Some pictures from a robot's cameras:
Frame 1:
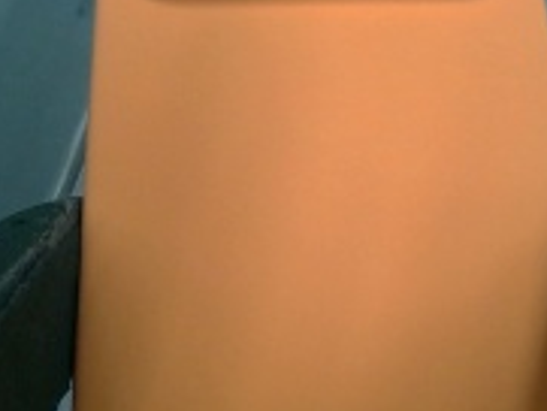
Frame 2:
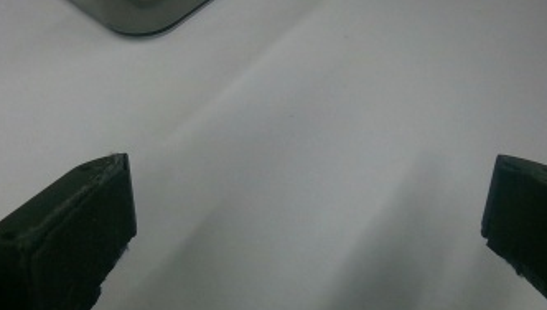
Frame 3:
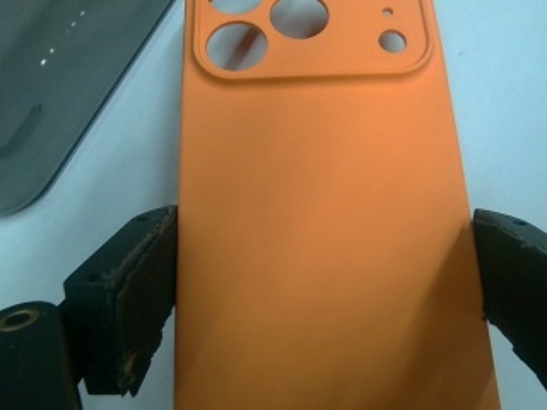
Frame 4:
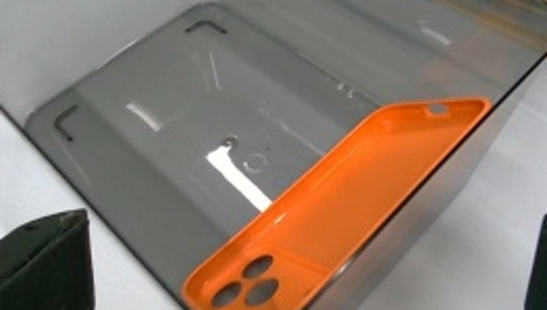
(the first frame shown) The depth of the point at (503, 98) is 90 mm.
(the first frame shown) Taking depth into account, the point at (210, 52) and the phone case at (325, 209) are 27 mm apart.
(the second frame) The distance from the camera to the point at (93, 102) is 142 mm.
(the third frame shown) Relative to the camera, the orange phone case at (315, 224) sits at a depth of 83 mm.
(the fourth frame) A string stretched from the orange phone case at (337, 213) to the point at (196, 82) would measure 130 mm.
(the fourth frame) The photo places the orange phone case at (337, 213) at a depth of 225 mm.
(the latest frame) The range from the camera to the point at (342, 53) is 304 mm.
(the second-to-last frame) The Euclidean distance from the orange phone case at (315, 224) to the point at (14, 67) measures 126 mm.
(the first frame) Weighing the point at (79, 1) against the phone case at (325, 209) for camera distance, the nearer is the phone case at (325, 209).
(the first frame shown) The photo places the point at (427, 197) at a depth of 86 mm.
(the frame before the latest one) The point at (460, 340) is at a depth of 77 mm.
